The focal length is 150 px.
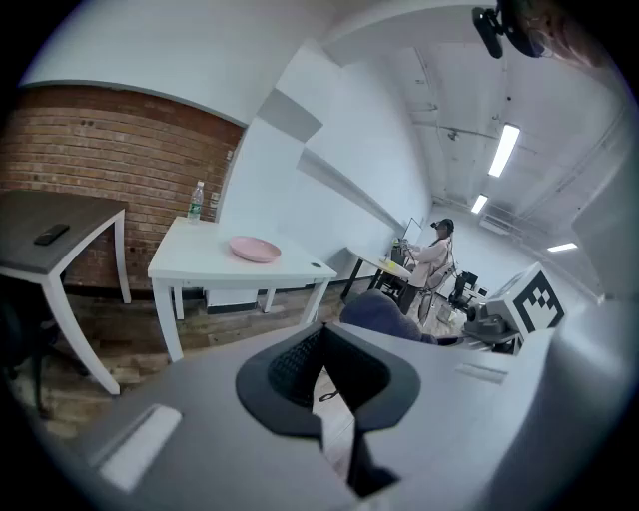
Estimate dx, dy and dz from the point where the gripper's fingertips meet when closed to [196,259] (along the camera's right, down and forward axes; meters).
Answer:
(-0.429, -0.029, 0.311)

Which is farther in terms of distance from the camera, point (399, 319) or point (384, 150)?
point (384, 150)

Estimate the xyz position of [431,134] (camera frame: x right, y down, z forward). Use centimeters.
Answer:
(199.1, -214.3, 191.9)

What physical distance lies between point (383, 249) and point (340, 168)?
230.6 centimetres

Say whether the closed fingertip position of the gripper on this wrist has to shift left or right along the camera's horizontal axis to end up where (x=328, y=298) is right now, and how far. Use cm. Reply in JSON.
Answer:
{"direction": "right", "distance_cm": 9.5}

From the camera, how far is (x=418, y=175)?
2.676 m

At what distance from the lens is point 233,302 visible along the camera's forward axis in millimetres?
1149

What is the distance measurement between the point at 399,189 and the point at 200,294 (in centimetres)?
310.0

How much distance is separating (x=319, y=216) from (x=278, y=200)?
662mm

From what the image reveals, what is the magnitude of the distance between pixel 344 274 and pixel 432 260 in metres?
1.472

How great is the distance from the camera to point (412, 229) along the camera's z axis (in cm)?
317.4

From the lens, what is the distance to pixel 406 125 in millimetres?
1753

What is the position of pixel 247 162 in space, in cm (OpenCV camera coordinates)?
(-47.2, -57.8, 81.7)

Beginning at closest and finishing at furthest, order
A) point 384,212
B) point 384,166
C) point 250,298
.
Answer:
point 250,298 → point 384,166 → point 384,212

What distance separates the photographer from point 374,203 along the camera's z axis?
2082 millimetres

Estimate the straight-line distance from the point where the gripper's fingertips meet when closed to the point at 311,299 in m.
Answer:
0.807

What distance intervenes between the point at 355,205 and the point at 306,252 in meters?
1.299

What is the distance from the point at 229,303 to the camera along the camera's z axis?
1.124 m

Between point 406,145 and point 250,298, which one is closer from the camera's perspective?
point 250,298

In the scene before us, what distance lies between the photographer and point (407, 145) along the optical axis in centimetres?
197.9

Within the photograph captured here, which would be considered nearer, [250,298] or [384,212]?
[250,298]

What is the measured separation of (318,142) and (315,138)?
1.68 inches

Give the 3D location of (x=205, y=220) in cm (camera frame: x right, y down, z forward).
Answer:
(-86.6, -24.4, 94.7)

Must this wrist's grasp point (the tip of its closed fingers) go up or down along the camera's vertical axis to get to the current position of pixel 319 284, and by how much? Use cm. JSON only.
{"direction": "down", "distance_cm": 13.0}

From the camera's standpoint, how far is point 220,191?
3.070 ft

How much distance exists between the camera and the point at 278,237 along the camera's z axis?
110.6 centimetres

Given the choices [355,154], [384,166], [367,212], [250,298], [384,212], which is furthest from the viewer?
[384,212]
